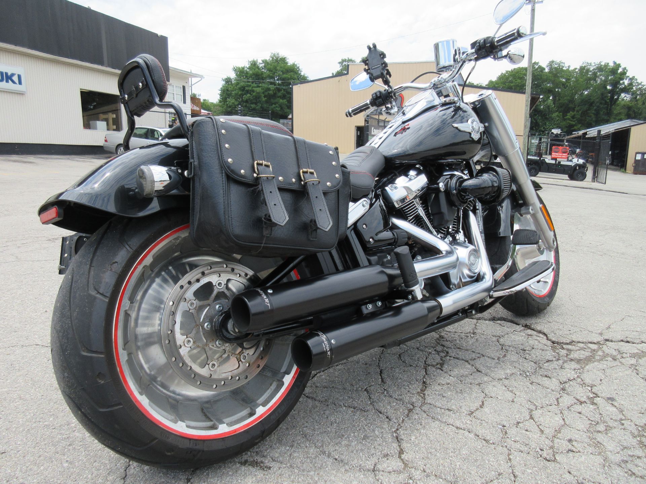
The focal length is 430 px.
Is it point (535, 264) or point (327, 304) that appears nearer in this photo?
point (327, 304)

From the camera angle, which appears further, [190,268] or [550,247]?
[550,247]

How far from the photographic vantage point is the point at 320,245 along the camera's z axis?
1442 mm

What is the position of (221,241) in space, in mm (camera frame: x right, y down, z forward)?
(-291, -1, 1249)

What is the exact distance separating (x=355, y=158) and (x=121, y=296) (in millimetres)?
1183

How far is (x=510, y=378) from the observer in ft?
7.16

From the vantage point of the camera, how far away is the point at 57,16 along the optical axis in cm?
1738

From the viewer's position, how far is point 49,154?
17438 millimetres

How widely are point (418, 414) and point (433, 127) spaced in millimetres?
1320

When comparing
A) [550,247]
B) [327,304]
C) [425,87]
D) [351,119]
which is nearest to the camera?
[327,304]

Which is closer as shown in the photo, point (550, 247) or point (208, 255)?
point (208, 255)

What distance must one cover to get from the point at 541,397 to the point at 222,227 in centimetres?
170

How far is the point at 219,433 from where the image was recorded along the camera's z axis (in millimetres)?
1422

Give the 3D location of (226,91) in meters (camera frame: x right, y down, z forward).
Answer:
(-13.47, -21.07, 60.88)

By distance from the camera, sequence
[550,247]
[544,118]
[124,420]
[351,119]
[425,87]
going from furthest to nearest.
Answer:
1. [544,118]
2. [351,119]
3. [550,247]
4. [425,87]
5. [124,420]

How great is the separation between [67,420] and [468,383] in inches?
69.4

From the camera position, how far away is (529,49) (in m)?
16.3

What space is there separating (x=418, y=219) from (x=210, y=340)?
117cm

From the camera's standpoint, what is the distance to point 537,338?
2674 mm

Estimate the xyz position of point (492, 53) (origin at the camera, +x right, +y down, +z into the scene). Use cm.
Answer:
(90, -100, 230)

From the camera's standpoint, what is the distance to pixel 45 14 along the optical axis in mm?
16938

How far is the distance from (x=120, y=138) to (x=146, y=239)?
741 inches

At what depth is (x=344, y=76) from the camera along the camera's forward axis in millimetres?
23844
